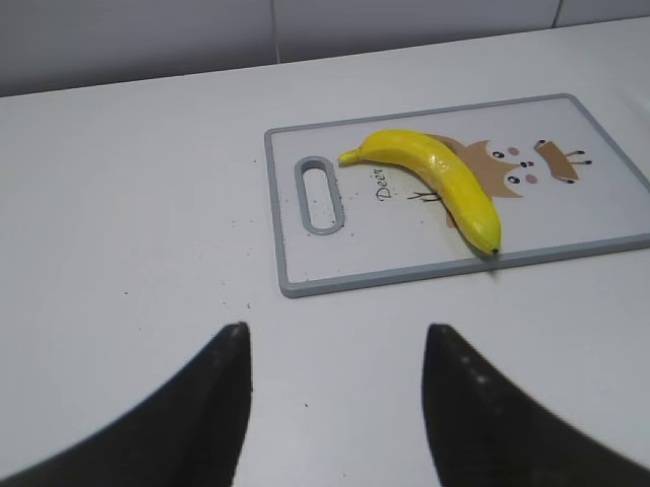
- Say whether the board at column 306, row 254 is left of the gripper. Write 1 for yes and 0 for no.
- 1
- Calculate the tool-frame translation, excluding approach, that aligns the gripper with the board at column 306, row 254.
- Left by 0.02 m and down by 0.11 m
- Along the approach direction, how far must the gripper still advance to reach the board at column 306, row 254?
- About 0.31 m
